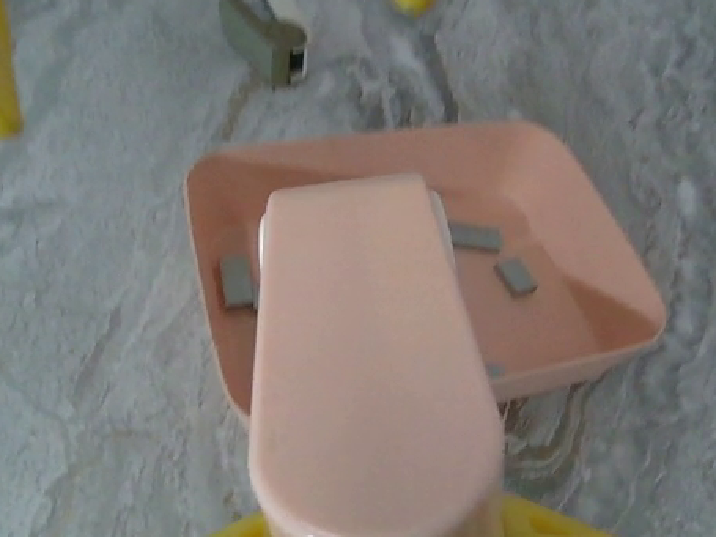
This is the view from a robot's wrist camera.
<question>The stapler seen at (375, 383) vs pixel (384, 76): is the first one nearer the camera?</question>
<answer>Yes</answer>
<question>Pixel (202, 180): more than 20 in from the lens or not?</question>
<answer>No</answer>
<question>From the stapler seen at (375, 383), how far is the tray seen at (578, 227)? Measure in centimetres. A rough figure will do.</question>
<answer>It comes to 26 cm.</answer>
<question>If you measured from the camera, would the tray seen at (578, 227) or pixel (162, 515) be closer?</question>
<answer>Looks like pixel (162, 515).</answer>
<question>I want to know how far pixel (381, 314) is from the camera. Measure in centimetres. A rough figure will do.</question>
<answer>Maybe 6 cm.</answer>
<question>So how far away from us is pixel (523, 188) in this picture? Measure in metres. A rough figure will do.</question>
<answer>Maybe 0.32 m.</answer>
